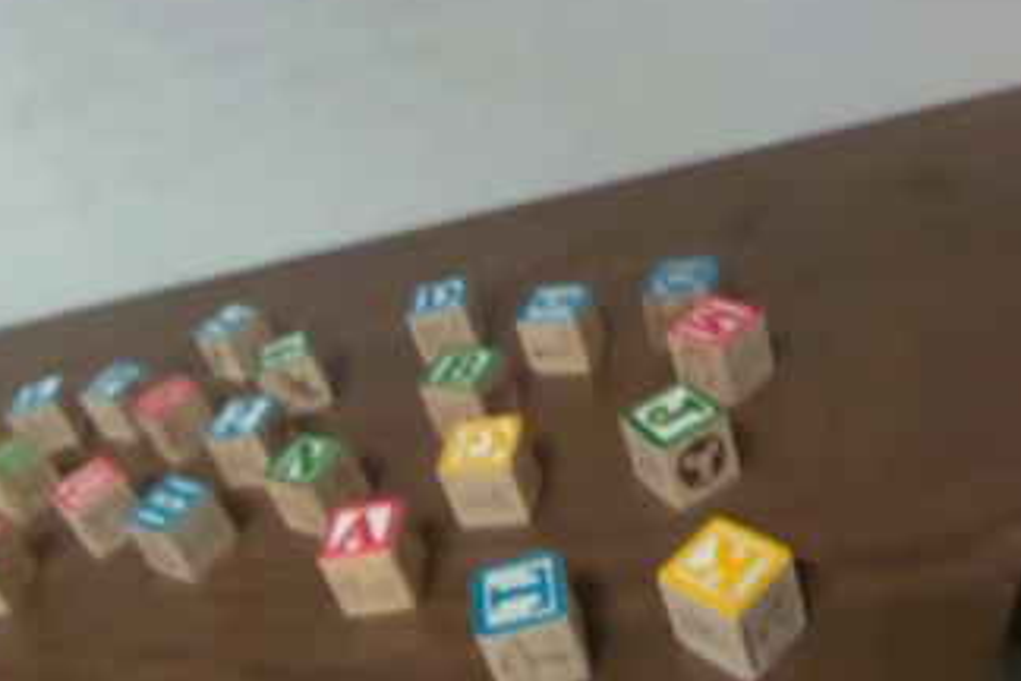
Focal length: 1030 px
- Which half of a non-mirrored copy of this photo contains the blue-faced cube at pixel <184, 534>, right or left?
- Left.
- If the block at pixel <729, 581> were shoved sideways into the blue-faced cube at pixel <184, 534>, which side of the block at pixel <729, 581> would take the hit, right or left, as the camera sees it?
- Left.
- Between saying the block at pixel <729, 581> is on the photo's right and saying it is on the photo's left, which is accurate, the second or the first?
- The first.
